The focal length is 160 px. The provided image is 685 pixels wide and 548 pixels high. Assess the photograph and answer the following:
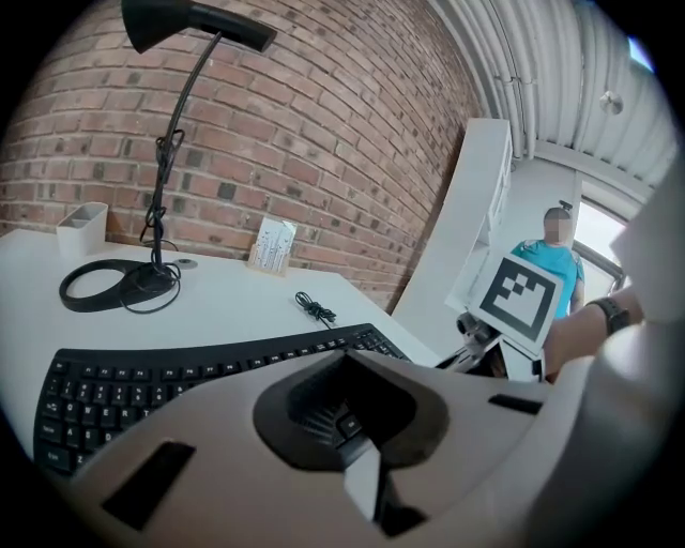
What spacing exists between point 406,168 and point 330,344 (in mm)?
759

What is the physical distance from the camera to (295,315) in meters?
0.28

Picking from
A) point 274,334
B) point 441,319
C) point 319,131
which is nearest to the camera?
point 274,334

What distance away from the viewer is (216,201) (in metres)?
0.32

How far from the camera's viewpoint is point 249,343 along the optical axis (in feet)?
0.54

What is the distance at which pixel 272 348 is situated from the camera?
6.72 inches

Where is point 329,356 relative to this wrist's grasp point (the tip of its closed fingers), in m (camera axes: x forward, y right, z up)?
(-0.015, -0.017, 0.001)

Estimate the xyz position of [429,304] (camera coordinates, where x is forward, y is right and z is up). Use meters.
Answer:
(0.859, 0.500, -0.180)

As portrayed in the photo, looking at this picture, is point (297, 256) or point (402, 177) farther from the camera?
point (402, 177)

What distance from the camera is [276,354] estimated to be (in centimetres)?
16.4

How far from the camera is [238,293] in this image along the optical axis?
0.27 metres

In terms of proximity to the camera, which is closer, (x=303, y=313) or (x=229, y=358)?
(x=229, y=358)

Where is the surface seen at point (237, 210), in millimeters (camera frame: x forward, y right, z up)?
(363, -277, 166)

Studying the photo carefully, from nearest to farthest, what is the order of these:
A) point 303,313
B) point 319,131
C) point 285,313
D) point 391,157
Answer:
point 285,313, point 303,313, point 319,131, point 391,157

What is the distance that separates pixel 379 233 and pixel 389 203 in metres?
0.14

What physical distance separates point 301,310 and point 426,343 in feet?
2.84

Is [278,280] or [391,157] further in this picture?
[391,157]

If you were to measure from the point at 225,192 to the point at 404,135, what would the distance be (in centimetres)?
69.7

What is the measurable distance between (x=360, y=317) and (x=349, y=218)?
37.4 cm

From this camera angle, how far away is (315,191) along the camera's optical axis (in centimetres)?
46.2

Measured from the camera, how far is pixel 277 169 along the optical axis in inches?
14.72

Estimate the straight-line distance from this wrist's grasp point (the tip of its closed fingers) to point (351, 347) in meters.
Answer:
0.13

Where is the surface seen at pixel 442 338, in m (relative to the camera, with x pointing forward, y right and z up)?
(0.791, 0.561, -0.369)

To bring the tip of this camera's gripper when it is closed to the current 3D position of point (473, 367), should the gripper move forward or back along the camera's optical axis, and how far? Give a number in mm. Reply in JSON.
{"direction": "back", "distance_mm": 17}

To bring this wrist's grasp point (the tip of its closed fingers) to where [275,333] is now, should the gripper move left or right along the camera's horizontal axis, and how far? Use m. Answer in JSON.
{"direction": "left", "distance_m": 0.109}

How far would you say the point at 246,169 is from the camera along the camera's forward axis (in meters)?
0.33

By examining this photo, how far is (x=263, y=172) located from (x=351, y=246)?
1.337ft
